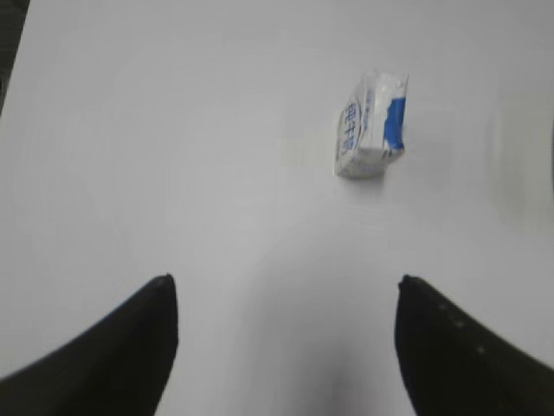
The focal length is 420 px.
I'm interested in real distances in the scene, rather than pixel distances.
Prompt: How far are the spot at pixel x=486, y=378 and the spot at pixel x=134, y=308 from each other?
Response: 72 millimeters

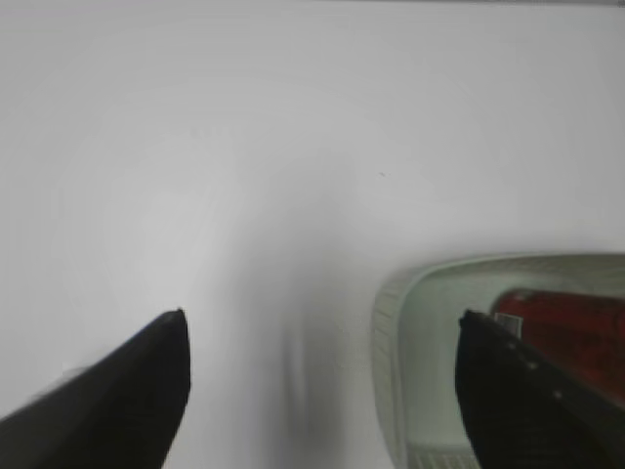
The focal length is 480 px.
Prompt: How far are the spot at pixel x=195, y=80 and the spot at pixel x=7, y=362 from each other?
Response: 226 millimeters

